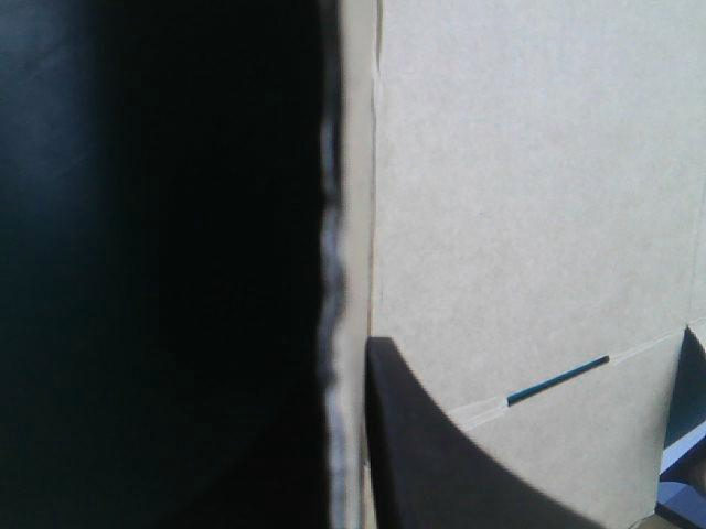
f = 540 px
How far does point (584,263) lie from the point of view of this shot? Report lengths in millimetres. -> 200mm.
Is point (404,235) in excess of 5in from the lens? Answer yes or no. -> Yes.
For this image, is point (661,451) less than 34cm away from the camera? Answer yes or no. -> Yes.
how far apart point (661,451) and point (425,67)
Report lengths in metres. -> 0.233m.
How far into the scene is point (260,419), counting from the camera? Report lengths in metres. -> 0.131m.
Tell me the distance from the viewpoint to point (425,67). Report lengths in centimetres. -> 14.2cm.
